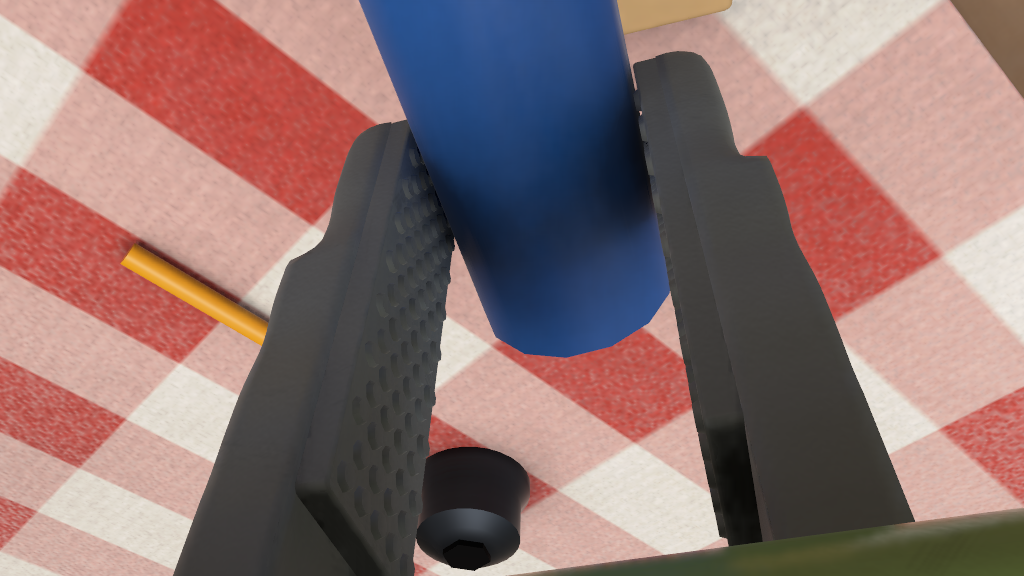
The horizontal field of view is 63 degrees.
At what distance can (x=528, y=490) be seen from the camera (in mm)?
578

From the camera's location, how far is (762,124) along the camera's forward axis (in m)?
0.401

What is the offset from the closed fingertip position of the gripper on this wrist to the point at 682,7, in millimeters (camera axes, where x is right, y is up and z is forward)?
(66, 85, 198)

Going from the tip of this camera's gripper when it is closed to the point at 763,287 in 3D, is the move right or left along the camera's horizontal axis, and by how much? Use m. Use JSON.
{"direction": "right", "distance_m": 0.020}

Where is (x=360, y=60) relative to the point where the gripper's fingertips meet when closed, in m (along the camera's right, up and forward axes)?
(-0.075, 0.075, 0.242)

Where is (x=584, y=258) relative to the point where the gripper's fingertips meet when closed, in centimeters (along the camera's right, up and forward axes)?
(0.6, -2.6, -2.0)

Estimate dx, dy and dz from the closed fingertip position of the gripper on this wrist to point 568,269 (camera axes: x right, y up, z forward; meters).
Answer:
(0.004, -0.028, -0.019)

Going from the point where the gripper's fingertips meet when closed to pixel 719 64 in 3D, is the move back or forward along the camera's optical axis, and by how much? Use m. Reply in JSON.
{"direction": "forward", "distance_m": 0.239}

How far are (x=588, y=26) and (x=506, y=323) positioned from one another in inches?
2.00

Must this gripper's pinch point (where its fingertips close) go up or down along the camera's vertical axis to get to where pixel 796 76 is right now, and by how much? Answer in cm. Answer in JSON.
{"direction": "up", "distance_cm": 6.8}

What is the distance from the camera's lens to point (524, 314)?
13.2 cm

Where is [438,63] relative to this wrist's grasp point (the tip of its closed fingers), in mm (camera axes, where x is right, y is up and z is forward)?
(-14, -2, -39)

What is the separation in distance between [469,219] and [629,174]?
0.96 inches

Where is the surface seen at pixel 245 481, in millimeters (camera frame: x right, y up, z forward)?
(-25, -18, 79)

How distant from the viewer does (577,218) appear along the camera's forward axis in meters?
0.118

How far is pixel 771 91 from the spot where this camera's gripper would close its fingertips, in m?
0.280

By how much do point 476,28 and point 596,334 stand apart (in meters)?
0.054

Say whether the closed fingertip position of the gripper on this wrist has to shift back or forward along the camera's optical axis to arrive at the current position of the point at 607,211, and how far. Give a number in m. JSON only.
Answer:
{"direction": "back", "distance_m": 0.022}

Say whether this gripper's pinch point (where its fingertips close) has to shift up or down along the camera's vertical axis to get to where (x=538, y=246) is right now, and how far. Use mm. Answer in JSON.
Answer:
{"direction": "down", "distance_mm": 24}

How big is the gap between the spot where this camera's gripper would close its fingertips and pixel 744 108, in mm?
280
